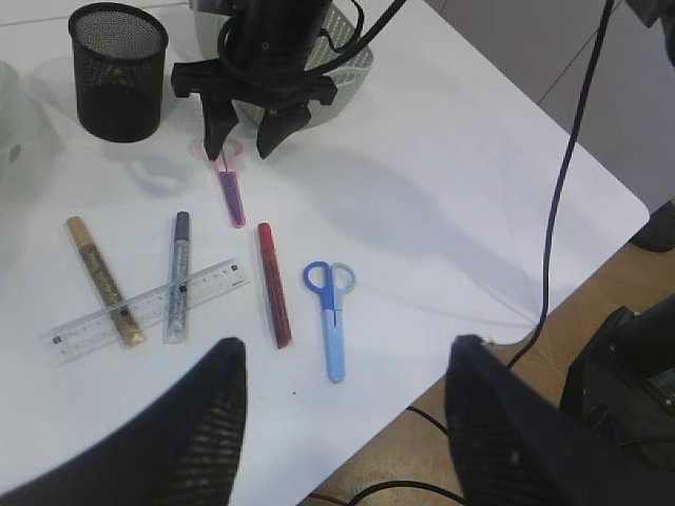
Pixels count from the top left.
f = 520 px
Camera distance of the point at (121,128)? Along the camera's viewing axis, the point at (121,128) is 50.8 centimetres out.
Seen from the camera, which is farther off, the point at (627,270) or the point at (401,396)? Of the point at (627,270) and the point at (401,396), the one sitting further away is the point at (627,270).
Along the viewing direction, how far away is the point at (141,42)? The scene depth at the point at (141,42) is 50.6 centimetres.
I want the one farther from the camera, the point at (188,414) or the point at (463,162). Of the point at (188,414) and the point at (463,162), the one sitting further away is the point at (463,162).
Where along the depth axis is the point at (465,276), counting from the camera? The distance between the lens and the point at (465,276) is 57.7 centimetres.
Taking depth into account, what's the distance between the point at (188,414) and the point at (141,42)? The actual distance between the point at (188,414) and the point at (141,42) is close to 50.1 centimetres.
